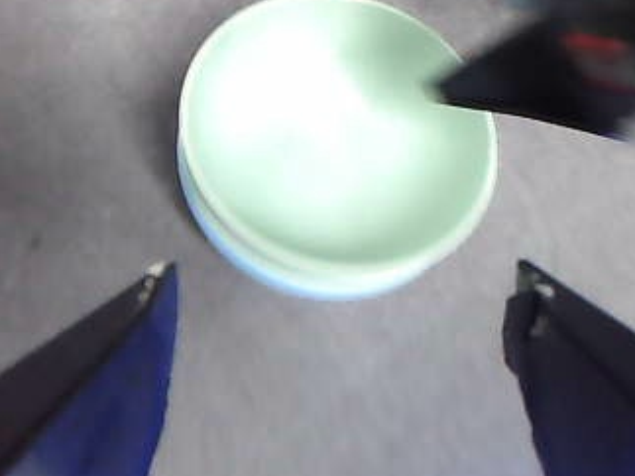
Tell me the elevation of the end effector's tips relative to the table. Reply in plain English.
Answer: The drop is 293 millimetres.
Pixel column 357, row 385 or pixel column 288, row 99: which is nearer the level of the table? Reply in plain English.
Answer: Pixel column 357, row 385 is lower.
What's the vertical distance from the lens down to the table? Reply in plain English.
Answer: The camera is at 421 millimetres.
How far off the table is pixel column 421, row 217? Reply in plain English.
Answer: It's 49 millimetres up.
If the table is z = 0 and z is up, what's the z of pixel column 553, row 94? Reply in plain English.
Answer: It's 173 millimetres up.
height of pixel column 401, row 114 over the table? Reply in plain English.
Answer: It's 38 millimetres up.
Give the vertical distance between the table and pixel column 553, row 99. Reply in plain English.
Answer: Its height is 171 millimetres.
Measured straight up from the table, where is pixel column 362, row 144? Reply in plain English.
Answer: Its height is 27 millimetres.
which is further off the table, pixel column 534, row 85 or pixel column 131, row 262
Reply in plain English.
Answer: It's pixel column 534, row 85.
